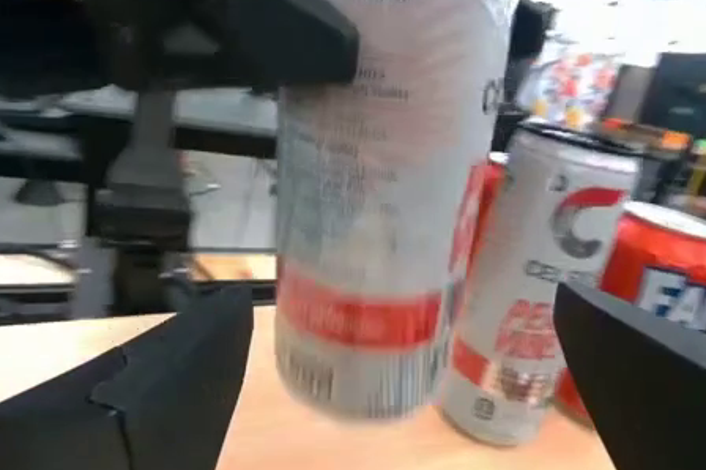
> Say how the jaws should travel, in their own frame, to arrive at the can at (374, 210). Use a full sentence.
In the end effector's own frame, reaching the can at (374, 210) takes a move of 0.3 inches to the left, 0.4 inches up and 1.0 inches forward.
